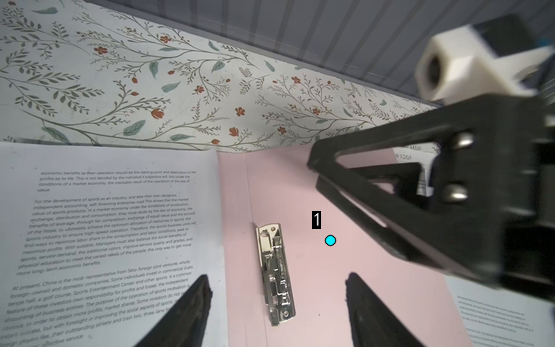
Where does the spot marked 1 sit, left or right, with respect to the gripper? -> right
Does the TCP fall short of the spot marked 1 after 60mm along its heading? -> yes
